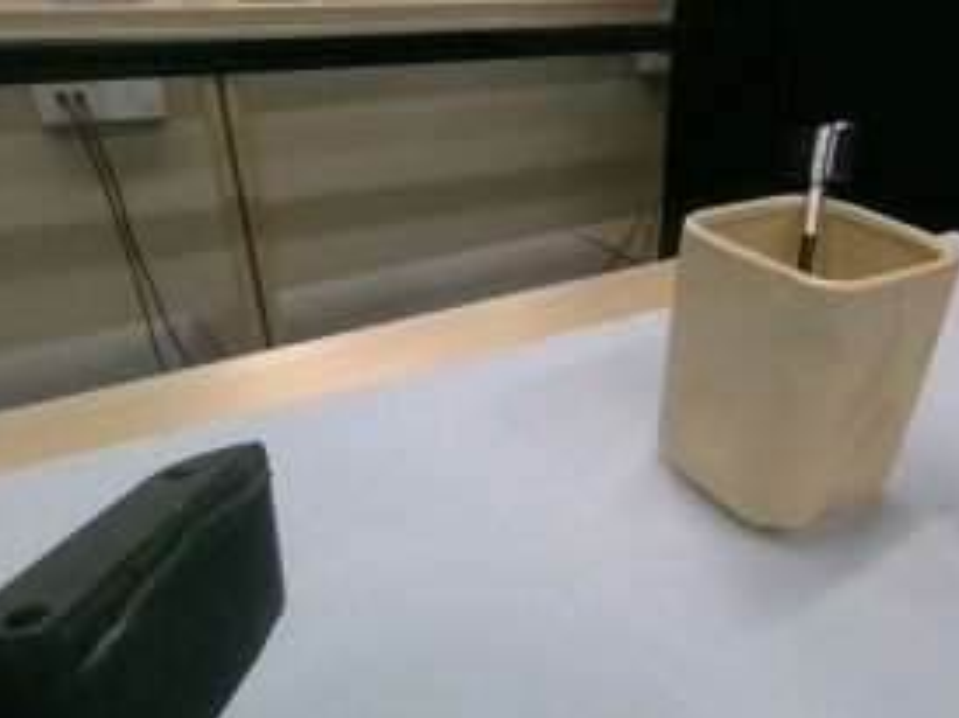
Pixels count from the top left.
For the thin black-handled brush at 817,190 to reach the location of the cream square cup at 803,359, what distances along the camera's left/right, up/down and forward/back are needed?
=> Left 2.4 cm, down 7.3 cm and back 5.6 cm
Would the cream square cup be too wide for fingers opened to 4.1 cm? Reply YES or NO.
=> YES
